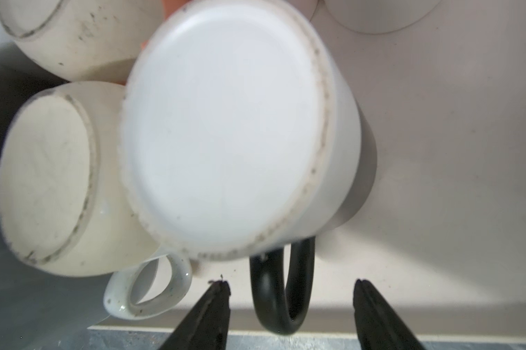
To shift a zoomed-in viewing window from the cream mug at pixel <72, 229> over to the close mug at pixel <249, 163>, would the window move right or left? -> right
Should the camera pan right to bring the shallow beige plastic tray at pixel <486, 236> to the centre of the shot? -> yes
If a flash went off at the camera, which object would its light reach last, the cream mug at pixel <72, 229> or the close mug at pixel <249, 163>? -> the cream mug
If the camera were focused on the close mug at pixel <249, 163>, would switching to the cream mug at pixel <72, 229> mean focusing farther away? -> yes
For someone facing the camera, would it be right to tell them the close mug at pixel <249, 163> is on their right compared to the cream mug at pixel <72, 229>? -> no
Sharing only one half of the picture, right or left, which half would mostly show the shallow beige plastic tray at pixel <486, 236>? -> right
